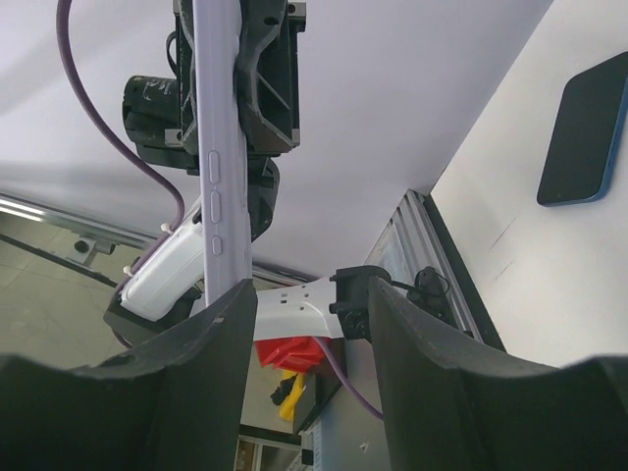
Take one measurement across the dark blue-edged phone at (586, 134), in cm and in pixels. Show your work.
Actual span ≈ 14.6 cm
Edges: (570, 203), (605, 61)
Span in the image = √((605 − 570)² + (203 − 61)²) = 146 px
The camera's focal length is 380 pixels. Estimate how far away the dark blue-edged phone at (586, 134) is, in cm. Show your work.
Distance = focal length × actual span / span in the image = 380 × 14.6 / 146 = 38.0 cm
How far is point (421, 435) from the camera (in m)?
0.076
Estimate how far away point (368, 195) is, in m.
0.736
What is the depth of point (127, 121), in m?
0.287
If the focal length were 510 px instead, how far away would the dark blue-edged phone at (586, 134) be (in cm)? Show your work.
Distance = focal length × actual span / span in the image = 510 × 14.6 / 146 = 51.0 cm
